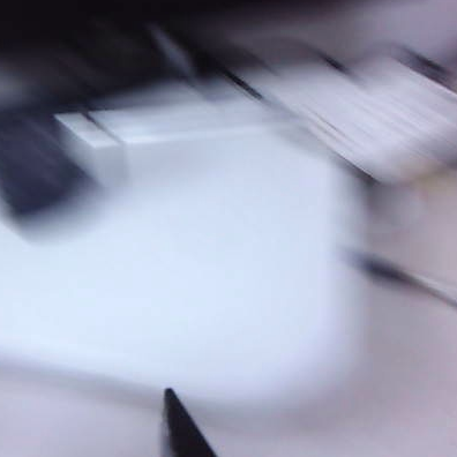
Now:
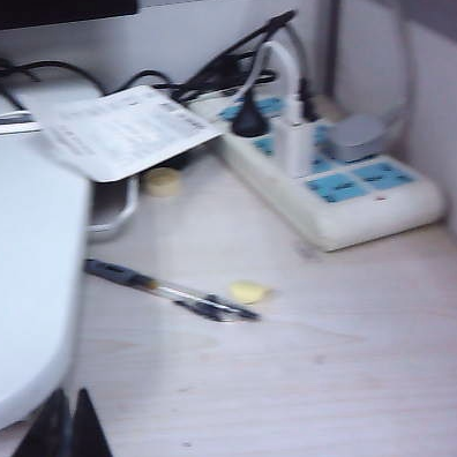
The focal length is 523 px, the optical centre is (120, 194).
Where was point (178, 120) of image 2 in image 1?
[446, 99]
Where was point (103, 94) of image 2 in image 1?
[343, 73]
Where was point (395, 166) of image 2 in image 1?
out of view
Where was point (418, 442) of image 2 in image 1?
out of view
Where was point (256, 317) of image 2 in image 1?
out of view
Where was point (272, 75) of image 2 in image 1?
out of view
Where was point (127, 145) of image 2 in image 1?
[389, 128]
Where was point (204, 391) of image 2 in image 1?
out of view
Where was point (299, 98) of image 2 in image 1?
out of view
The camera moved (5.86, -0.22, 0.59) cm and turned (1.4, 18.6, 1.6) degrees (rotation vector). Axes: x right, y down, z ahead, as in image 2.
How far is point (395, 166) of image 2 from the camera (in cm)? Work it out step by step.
Same point in image 1: out of view, so can't triangulate
Estimated depth ≈ 42.1 cm
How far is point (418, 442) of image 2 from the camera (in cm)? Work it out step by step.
Same point in image 1: out of view, so can't triangulate
Estimated depth ≈ 25.6 cm
